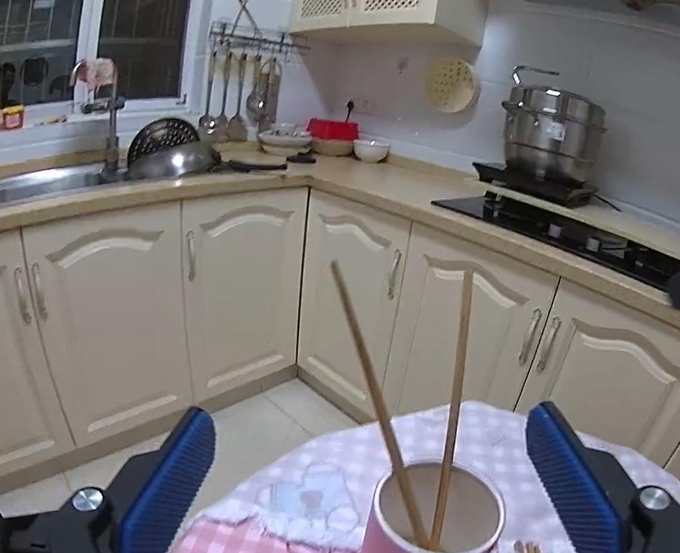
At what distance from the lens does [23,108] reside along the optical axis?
1.09 m

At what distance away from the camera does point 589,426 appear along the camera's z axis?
2.627 feet

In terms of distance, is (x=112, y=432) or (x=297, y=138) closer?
(x=112, y=432)

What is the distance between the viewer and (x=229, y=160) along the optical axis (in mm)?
1360

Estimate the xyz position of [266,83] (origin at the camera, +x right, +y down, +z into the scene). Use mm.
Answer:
(-319, -820, 1672)

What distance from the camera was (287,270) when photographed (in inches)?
54.57

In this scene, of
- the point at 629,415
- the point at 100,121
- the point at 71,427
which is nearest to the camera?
the point at 629,415

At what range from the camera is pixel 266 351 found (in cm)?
145.1

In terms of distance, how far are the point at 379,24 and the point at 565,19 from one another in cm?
64.7

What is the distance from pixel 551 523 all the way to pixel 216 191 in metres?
1.05

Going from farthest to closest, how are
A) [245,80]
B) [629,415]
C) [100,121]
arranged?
[245,80] → [100,121] → [629,415]

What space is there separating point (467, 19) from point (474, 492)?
1.48m

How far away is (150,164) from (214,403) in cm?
79.5

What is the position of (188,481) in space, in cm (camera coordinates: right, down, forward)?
(-3.9, 5.1, 9.4)

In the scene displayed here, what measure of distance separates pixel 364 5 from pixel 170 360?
1360mm

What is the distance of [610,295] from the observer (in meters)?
0.73

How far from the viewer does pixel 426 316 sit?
3.600ft

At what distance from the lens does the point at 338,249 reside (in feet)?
4.22

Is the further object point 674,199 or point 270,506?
point 674,199

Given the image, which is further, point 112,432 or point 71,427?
point 112,432

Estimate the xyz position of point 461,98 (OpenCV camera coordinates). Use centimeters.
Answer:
(43.7, -66.3, 144.1)

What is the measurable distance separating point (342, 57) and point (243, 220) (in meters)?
1.11

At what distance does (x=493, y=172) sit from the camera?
1.02m
